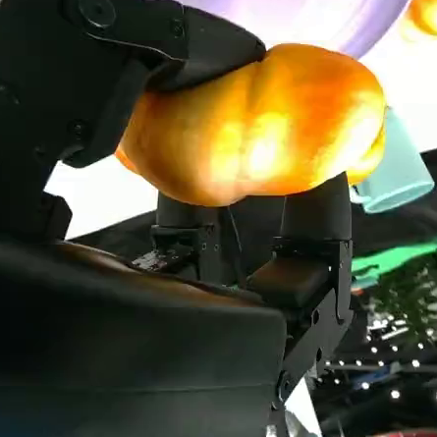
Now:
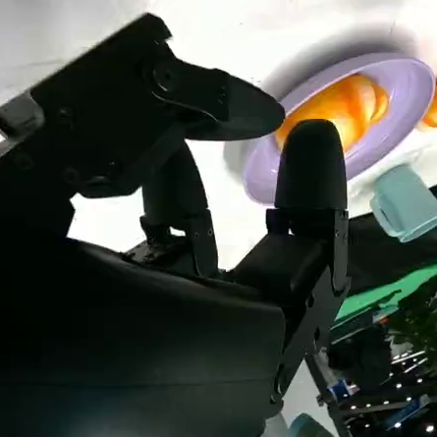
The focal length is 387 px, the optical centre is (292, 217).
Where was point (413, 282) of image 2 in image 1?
[397, 258]
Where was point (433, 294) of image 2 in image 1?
[421, 270]
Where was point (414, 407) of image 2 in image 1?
[385, 372]
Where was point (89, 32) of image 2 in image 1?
out of view
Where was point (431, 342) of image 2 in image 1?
[411, 315]
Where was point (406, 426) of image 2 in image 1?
[373, 389]
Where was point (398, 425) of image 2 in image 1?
[366, 386]
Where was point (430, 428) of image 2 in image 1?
[396, 394]
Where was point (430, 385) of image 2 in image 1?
[403, 355]
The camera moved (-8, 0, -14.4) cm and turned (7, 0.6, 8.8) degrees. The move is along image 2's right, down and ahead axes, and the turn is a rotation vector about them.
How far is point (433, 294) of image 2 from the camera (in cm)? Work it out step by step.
In image 1: (421, 270)
Lens distortion: small
With the camera's turn undone = (421, 270) rotated by (-7, -0.6, -8.8) degrees = (430, 298)
Parallax in y = 298 − 294 = 4 px, too small to triangulate
Depth by eye ≈ 419.8 cm
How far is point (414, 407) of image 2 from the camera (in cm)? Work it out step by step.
In image 1: (385, 372)
Lens distortion: small
With the camera's turn undone = (385, 372) rotated by (-7, -0.6, -8.8) degrees = (413, 412)
Parallax in y = 412 − 407 = 5 px, too small to triangulate
Depth by eye ≈ 434.5 cm
